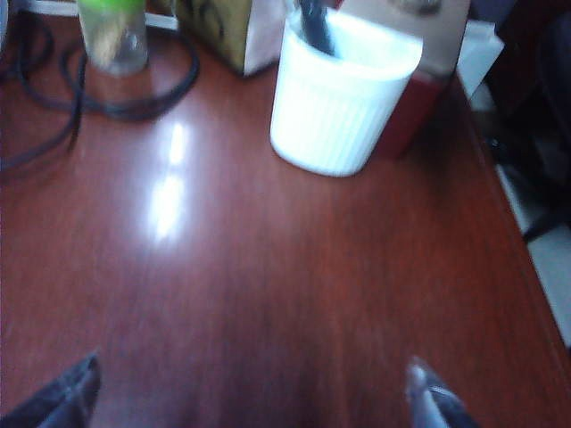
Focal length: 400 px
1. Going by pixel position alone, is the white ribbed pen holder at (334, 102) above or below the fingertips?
Above
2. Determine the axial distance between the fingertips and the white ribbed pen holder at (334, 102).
8.0 inches
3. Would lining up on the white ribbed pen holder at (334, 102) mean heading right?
Yes
